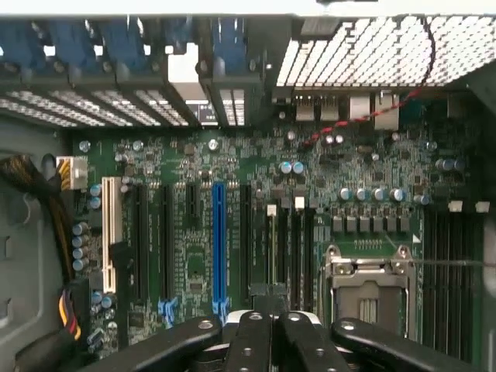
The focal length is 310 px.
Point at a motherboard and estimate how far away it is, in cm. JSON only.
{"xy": [225, 215], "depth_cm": 23.4}
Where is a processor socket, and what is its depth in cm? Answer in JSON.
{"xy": [373, 290], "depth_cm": 23.7}
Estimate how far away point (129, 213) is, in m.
0.239
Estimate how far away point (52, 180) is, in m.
0.189
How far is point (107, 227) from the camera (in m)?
0.224
